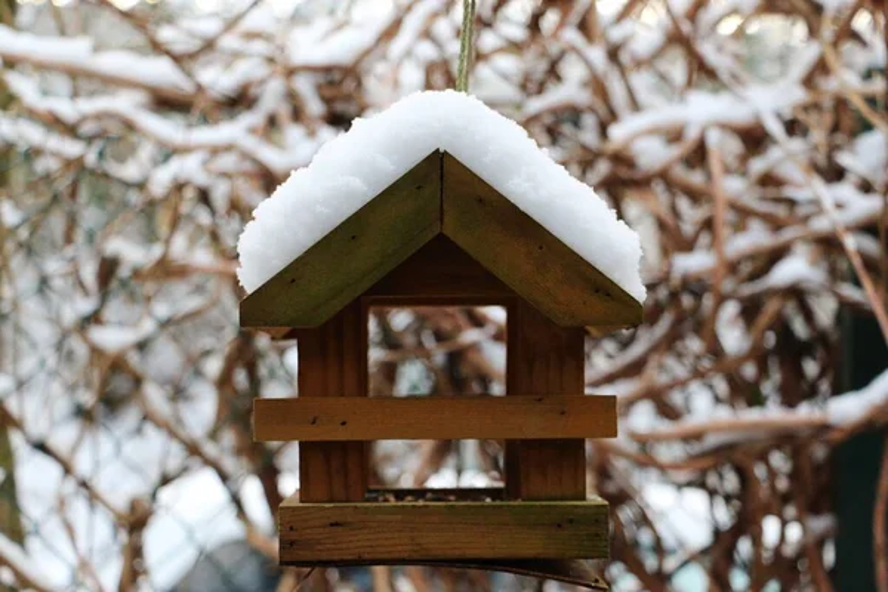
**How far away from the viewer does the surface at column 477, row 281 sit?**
~79.8cm

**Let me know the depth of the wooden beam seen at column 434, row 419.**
~77.9cm

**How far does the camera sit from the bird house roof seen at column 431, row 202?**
~74.3cm

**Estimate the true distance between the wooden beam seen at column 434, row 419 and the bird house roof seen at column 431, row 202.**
~12.1cm

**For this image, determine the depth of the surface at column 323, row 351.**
~78.4cm

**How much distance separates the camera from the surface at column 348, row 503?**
~77.7cm

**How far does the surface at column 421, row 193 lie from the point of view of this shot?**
~74.2cm

